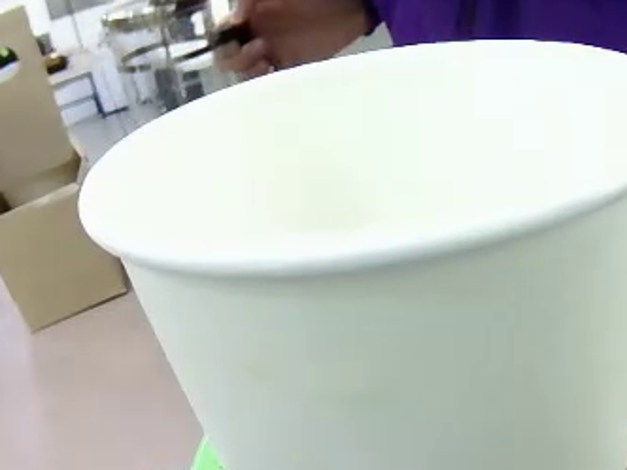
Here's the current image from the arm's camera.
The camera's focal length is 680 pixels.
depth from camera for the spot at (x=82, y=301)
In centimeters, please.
49.3 centimeters

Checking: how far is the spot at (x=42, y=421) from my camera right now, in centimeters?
37.3 centimeters

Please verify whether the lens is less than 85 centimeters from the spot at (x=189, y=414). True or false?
True

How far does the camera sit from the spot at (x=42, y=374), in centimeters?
42.2 centimeters

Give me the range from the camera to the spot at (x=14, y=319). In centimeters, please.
51.0 centimeters

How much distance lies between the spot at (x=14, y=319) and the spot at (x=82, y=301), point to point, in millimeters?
71 millimeters

